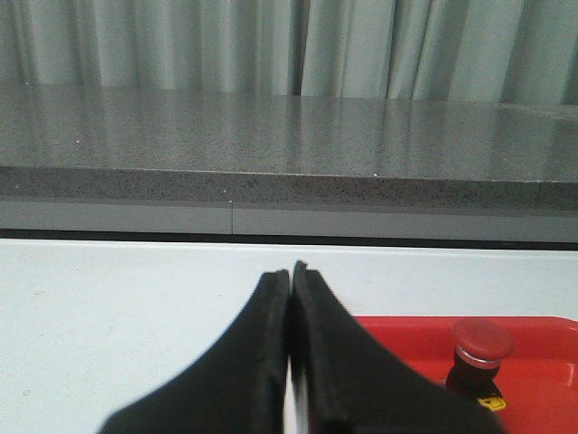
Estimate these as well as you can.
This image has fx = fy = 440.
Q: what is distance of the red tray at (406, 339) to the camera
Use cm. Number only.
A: 37.9
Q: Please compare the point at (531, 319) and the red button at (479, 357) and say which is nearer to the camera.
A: red button at (479, 357)
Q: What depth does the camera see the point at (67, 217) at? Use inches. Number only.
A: 22.0
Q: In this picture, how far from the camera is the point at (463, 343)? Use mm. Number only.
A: 293
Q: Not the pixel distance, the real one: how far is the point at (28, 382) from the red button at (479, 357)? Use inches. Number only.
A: 13.1
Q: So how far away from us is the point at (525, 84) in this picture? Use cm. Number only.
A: 101.9
